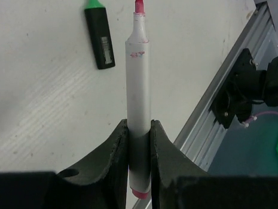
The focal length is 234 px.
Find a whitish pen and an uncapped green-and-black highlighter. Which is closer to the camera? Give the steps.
Whitish pen: pixel (138, 81), depth ≈ 11.0 cm
Uncapped green-and-black highlighter: pixel (98, 35), depth ≈ 27.7 cm
Comparison: 11.0 < 27.7
Closer: whitish pen
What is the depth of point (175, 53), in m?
0.394
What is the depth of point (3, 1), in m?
0.221
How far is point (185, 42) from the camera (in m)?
0.412
